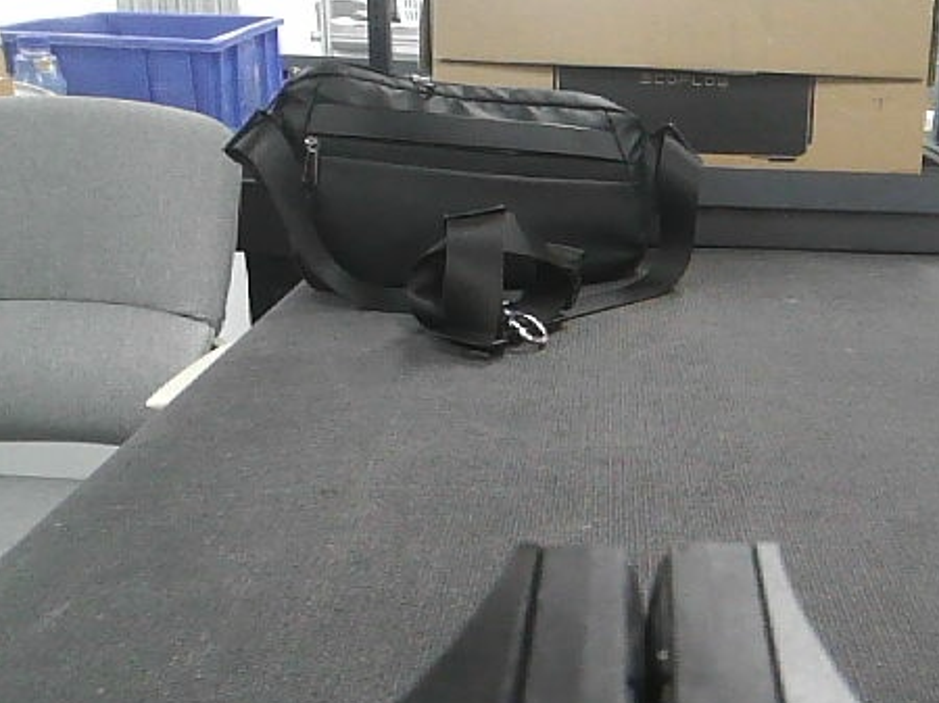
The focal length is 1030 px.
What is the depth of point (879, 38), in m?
0.92
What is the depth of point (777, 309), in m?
0.78
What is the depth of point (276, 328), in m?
0.72
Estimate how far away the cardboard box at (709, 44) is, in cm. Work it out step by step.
Real size ~ 45.1 cm
Opposite edges: (424, 33), (928, 53)
Size in the image = sqrt((928 - 424)**2 + (53 - 33)**2) = 504 px
Distance = focal length * real size / size in the image = 1030 * 45.1 / 504 = 92.2 cm
